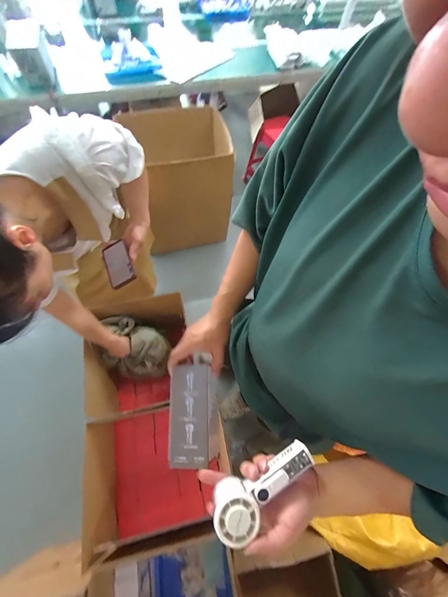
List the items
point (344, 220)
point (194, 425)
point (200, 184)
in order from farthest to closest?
point (200, 184), point (194, 425), point (344, 220)

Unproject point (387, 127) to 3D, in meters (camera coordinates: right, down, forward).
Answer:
(0.134, -0.140, 0.208)

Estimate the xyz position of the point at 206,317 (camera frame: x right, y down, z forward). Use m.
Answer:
(-0.034, 0.038, 0.500)

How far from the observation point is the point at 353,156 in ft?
0.772

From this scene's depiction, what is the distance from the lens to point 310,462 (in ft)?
1.173

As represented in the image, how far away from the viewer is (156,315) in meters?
1.106

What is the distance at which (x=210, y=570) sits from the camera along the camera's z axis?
900mm

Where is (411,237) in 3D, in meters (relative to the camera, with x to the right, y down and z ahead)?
(0.144, -0.047, 0.194)

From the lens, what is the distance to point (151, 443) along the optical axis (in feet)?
3.109

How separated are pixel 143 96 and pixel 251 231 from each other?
141.0cm

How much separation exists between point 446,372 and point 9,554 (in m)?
1.861

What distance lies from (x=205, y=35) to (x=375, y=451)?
8.254 ft

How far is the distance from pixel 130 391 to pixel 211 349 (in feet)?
2.838

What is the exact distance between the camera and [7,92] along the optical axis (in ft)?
3.904

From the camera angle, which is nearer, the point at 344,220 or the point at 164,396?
the point at 344,220

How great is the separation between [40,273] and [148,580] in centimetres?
112.2

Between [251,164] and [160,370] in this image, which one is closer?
[160,370]

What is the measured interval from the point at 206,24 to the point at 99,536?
2.762m

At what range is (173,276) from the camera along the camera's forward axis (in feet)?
4.867

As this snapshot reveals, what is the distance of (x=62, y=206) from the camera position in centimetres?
49.8

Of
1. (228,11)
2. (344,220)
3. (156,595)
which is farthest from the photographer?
(228,11)

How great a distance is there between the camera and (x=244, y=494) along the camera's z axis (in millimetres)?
333

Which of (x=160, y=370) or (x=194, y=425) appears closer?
(x=194, y=425)
